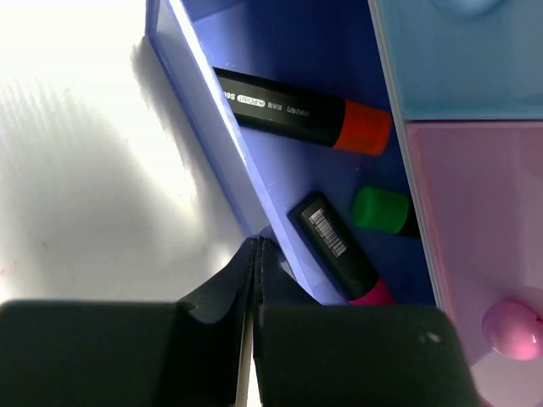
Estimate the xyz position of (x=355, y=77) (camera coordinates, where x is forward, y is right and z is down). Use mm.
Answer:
(195, 49, -77)

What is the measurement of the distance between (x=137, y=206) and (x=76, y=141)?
41 millimetres

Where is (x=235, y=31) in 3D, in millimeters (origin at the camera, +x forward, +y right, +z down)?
(169, -19, -91)

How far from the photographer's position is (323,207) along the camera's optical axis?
193mm

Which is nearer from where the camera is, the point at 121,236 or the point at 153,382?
the point at 153,382

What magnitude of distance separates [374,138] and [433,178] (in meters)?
0.064

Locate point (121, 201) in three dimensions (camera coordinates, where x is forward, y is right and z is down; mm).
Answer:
(166, -75, -4)

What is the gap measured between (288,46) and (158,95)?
75mm

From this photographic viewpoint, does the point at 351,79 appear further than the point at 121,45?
Yes

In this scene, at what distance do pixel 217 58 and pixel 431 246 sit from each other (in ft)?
0.446

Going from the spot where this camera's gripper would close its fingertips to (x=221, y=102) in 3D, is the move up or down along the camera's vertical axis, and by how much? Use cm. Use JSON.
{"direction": "up", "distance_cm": 5.2}

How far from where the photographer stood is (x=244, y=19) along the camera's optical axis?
17.0 cm

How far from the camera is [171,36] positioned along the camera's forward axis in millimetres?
120

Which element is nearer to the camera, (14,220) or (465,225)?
(465,225)

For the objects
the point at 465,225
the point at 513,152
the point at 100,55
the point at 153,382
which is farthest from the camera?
the point at 100,55

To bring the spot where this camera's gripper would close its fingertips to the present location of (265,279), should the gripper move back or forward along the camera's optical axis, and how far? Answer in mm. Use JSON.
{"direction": "back", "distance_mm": 54}

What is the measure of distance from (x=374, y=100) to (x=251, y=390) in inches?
7.06

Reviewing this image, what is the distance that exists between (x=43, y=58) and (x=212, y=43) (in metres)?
0.075

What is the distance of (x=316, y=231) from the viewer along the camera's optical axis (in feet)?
0.633

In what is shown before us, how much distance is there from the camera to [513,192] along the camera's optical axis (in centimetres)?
10.6

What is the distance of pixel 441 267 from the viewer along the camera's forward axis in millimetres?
146

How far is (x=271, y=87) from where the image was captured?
0.549 ft

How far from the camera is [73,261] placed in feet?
0.538

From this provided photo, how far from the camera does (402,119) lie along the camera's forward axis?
12.6cm

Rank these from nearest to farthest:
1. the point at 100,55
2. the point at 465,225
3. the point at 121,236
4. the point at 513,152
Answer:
1. the point at 513,152
2. the point at 465,225
3. the point at 100,55
4. the point at 121,236

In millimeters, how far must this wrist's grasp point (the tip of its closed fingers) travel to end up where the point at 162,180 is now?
63

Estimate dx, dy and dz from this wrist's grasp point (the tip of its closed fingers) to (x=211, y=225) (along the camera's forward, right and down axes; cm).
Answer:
(3.7, -2.7, -0.7)
